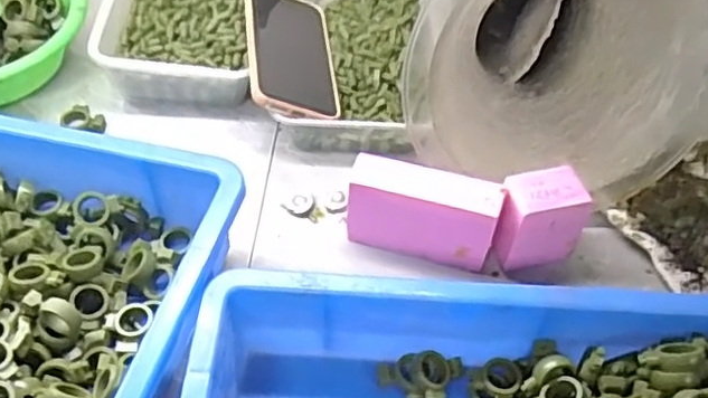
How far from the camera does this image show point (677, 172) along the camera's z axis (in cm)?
59.2

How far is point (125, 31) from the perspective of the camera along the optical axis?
65.2 cm

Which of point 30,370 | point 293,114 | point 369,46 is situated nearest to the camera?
point 30,370

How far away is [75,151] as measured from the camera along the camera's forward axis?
48.6 centimetres

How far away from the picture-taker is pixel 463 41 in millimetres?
557

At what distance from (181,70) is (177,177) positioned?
0.154 m

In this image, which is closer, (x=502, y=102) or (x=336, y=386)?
(x=336, y=386)

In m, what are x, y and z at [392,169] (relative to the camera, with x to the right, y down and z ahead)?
(0.027, -0.020, 0.506)

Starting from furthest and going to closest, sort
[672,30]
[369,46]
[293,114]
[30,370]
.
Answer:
1. [369,46]
2. [293,114]
3. [672,30]
4. [30,370]

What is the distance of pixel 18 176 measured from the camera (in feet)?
1.680

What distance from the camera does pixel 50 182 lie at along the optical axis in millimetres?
511

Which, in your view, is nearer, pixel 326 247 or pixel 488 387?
pixel 488 387

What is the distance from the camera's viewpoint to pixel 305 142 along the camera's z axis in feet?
1.972

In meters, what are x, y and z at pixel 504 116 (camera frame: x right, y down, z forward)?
(0.127, -0.067, 0.601)

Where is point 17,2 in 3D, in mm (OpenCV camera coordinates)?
(-311, -178, 636)

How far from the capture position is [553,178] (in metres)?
0.499

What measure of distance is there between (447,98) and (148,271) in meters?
0.263

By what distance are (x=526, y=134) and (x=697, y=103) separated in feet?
0.424

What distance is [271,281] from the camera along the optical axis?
1.361 feet

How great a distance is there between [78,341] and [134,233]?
4.19 inches

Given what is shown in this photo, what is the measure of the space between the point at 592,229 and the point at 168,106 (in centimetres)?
38.6

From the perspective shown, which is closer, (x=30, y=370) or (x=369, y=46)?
(x=30, y=370)

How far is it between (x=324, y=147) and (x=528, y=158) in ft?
0.558
